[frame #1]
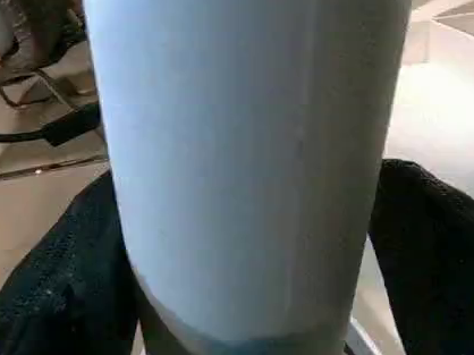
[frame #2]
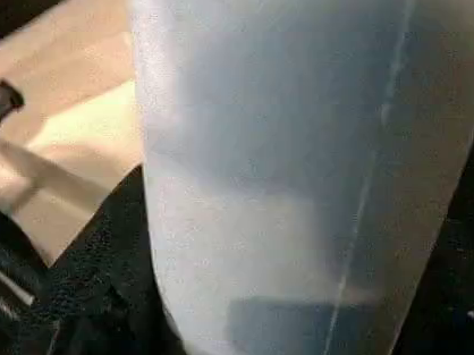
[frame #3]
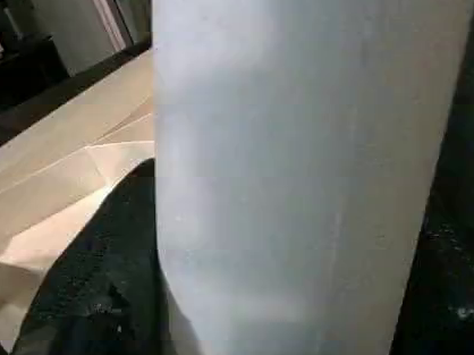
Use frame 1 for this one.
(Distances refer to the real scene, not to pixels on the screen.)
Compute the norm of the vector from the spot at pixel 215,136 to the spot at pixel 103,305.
3.5 cm

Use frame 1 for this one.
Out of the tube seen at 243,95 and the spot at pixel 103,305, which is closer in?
the tube seen at 243,95

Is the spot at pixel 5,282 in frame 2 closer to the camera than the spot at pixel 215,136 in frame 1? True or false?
false

